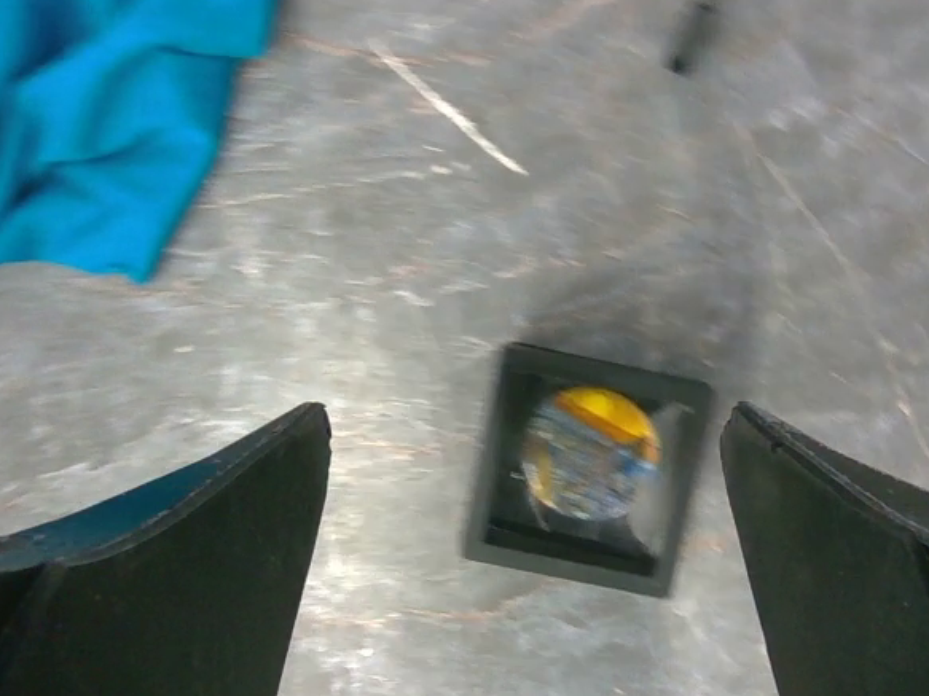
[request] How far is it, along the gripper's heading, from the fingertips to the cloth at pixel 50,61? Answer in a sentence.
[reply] The remaining forward travel before the fingers are even with the cloth at pixel 50,61 is 131 mm.
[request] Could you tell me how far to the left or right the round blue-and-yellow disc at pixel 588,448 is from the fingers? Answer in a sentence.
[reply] Laterally, the round blue-and-yellow disc at pixel 588,448 lies away from the gripper tips by 20 mm right.
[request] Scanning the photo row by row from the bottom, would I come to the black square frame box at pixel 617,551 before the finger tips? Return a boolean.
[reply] True.
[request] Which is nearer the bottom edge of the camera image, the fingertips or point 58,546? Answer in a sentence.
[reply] Point 58,546 is nearer the bottom of the camera image than the fingertips.
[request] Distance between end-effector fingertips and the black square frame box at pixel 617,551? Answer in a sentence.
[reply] The black square frame box at pixel 617,551 sits 104 mm from the gripper's fingertips.
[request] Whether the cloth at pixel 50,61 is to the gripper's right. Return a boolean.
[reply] False
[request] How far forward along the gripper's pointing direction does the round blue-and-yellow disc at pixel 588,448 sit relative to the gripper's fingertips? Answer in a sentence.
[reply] In the gripper's forward direction, the gap from the tips to the round blue-and-yellow disc at pixel 588,448 measures 32 mm.
